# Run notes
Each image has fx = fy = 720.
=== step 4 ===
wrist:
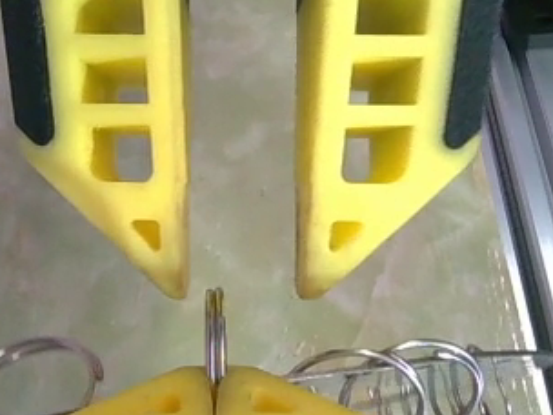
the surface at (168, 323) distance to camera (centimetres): 31.2
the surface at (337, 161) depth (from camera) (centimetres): 11.3
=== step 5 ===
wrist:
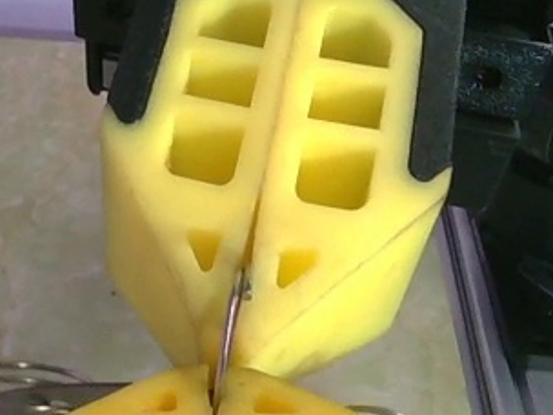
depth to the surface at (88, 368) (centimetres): 37.9
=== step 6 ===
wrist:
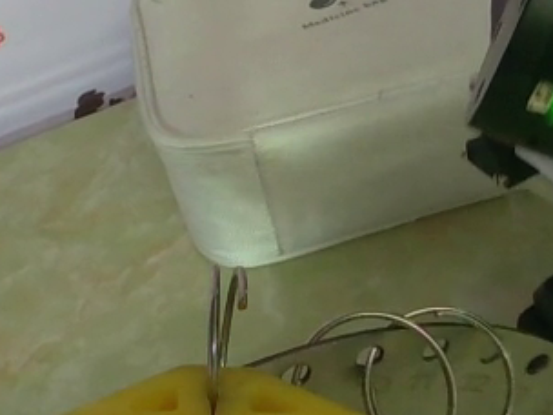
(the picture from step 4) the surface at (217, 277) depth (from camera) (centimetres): 32.0
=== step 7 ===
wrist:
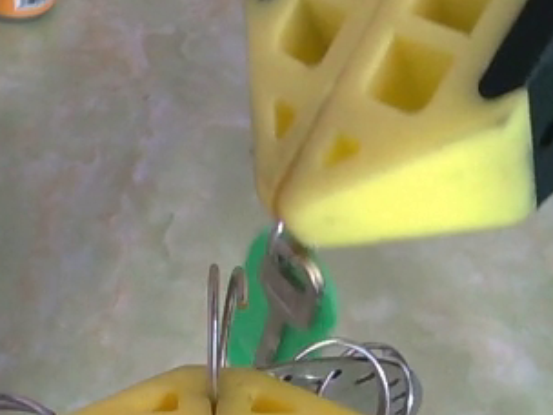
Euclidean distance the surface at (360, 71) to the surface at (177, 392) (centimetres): 5.3
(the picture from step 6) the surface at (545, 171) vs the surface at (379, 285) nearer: surface at (545, 171)
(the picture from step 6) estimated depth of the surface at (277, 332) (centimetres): 37.9
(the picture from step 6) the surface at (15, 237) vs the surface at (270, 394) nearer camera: surface at (270, 394)
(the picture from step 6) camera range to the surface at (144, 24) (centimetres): 46.3
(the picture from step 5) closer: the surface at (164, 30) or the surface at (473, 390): surface at (164, 30)
